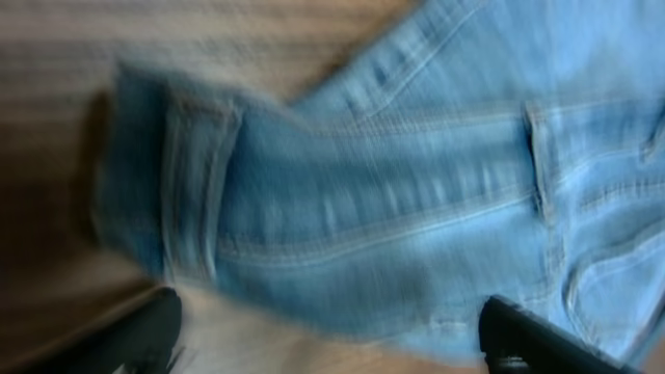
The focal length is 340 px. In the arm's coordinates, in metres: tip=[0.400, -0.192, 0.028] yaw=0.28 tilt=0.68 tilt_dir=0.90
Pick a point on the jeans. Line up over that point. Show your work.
Jeans: pixel (447, 183)
Going straight down, the gripper lands at: (286, 277)
Gap right in the picture ≈ 0.081 m
Gap up in the picture ≈ 0.032 m
Picture right, in the arm's axes = (cos(yaw), sin(yaw)) = (cos(0.28), sin(0.28)) = (0.961, 0.276)
Picture up, in the arm's axes = (-sin(yaw), cos(yaw)) = (-0.276, 0.961)
Move = gap right × picture right + gap up × picture up = 0.081 × (0.961, 0.276) + 0.032 × (-0.276, 0.961) = (0.069, 0.053) m
New position = tip + move = (0.400, -0.192) + (0.069, 0.053) = (0.469, -0.139) m
Distance to move = √(0.069² + 0.053²) = 0.087 m
Already lined up (within 0.02 m)? 0.087 ≥ 0.02, so no
